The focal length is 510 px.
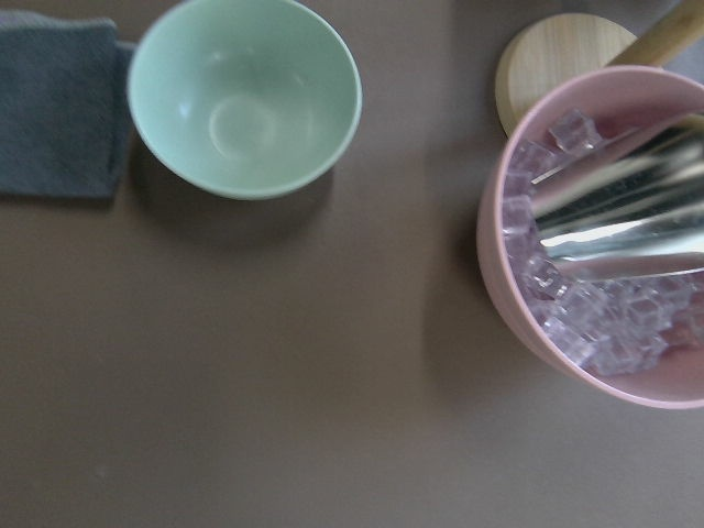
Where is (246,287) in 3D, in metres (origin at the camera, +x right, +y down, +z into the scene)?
(-0.067, 0.016, 0.324)

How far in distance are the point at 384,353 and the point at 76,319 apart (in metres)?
0.191

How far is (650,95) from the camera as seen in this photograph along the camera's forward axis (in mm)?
295

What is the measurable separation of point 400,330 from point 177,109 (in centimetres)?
19.9

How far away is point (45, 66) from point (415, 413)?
33.1 centimetres

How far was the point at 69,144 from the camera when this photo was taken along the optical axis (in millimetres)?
330

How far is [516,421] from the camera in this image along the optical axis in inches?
12.52

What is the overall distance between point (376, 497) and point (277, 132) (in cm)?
23.9

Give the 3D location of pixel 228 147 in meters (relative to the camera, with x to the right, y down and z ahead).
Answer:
(-0.081, -0.075, 0.333)

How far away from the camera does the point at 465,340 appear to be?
0.328 meters

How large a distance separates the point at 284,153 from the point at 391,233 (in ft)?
0.290

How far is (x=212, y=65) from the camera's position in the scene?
0.332 m

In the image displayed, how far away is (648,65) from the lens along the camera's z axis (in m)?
0.312

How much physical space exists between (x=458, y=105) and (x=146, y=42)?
8.31 inches

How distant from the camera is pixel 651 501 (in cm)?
31.2

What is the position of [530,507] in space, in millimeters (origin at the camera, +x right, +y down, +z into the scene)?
(108, 148, 306)

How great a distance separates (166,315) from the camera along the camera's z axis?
31.6 cm

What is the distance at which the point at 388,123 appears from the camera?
0.362 meters
